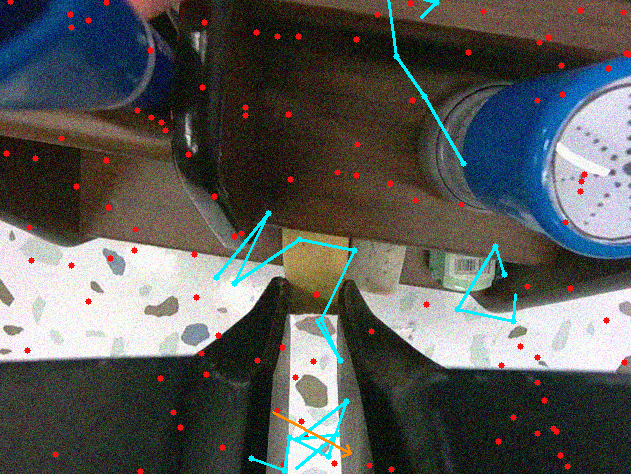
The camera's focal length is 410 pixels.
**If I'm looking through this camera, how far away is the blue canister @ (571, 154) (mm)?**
Approximately 55mm.

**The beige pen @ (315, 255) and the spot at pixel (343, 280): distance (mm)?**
Estimated: 13mm.

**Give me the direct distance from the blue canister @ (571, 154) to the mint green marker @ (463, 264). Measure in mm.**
They're about 100mm apart.

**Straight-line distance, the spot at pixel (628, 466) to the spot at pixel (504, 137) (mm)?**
Around 49mm.

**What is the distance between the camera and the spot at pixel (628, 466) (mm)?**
About 29mm.

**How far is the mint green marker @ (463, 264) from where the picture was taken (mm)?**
About 150mm.

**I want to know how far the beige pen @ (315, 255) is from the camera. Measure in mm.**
Around 135mm.

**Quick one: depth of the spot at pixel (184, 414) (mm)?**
Around 36mm.

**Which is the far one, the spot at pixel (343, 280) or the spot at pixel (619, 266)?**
The spot at pixel (343, 280) is farther.

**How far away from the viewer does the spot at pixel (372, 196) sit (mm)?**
The depth is 120mm.

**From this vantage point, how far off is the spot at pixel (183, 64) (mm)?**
That's 71mm.

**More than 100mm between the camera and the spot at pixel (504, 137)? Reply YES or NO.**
NO.

